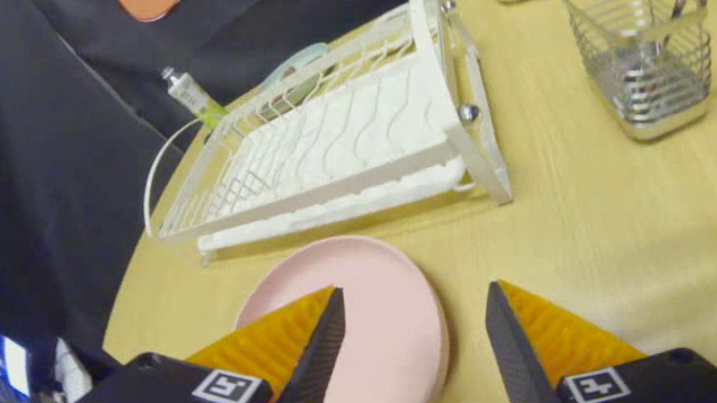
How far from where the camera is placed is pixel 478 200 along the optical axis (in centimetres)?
24.9

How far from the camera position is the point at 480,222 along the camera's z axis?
237 millimetres

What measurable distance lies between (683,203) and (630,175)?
0.141ft

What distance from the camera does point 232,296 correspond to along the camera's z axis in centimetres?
38.0

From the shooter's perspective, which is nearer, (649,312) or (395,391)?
(649,312)

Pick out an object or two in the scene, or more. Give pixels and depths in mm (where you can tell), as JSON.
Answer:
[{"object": "white rack", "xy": [341, 129], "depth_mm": 433}, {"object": "wooden table", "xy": [700, 230], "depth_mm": 128}, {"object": "wire basket", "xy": [645, 55]}, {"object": "pink plate", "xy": [380, 343], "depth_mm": 225}]

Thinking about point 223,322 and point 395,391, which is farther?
point 223,322

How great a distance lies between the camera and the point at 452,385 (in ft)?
0.588

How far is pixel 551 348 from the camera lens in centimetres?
8.8

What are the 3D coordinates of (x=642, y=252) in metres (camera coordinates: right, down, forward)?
(0.147, 0.039, 0.149)

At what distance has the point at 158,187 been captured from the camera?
3.616 ft

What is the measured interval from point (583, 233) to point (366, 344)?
6.36 inches

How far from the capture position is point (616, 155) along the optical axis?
19.1cm

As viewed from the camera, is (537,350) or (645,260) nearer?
(537,350)

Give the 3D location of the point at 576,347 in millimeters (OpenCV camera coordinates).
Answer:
(61, 54, 86)

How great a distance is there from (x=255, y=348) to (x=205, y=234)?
29.2cm

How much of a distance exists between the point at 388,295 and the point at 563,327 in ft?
0.504

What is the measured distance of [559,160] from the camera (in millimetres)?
221
